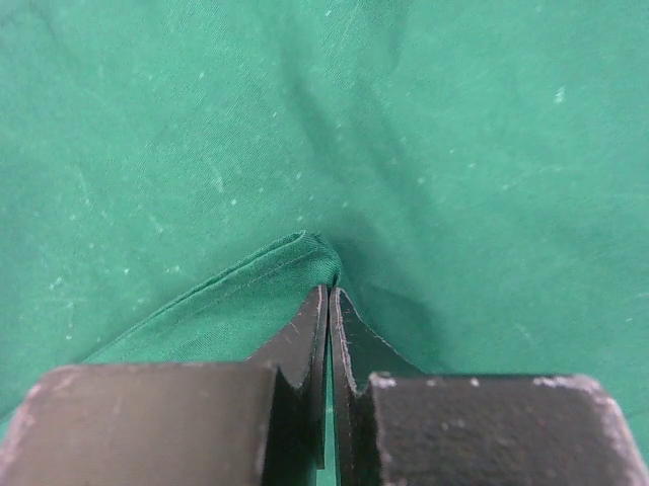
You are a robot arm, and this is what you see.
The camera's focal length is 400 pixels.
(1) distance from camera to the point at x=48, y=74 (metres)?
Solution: 0.18m
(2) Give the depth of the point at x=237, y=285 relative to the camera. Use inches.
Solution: 7in
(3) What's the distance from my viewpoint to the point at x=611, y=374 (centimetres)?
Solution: 16cm
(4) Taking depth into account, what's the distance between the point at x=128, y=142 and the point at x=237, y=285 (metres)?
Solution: 0.08m
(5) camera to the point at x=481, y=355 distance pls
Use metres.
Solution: 0.17m
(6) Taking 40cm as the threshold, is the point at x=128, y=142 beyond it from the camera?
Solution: nope
